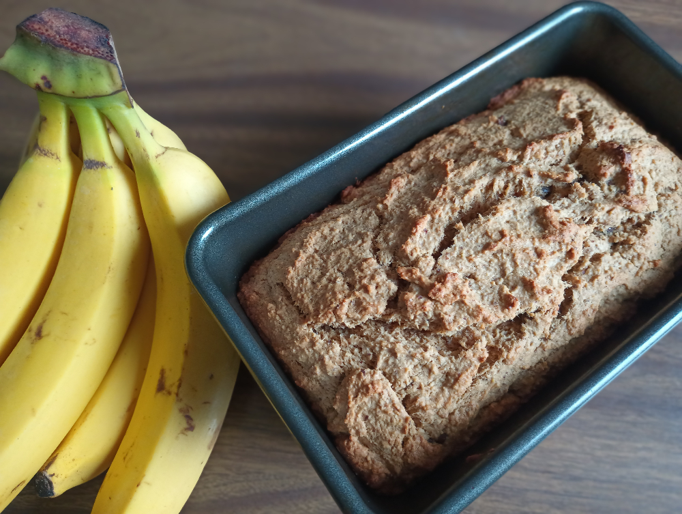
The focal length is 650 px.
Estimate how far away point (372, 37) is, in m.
0.41
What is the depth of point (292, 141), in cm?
38.6
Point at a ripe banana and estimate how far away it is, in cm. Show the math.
Location: (105, 407)
Endpoints: (58, 495), (151, 260)
Size in the image = sqrt((151 - 58)^2 + (495 - 260)^2) = 253 px
True size ≈ 12.2 cm
Depth = focal length * true size / size in the image = 650 * 12.2 / 253 = 31.3 cm
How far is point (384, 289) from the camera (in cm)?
26.6
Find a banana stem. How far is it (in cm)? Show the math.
Location: (132, 134)
Endpoints: (110, 102), (150, 159)
Size in the image = sqrt((150 - 110)^2 + (159 - 102)^2) = 70 px
True size ≈ 3.0 cm
Depth = focal length * true size / size in the image = 650 * 3.0 / 70 = 27.9 cm
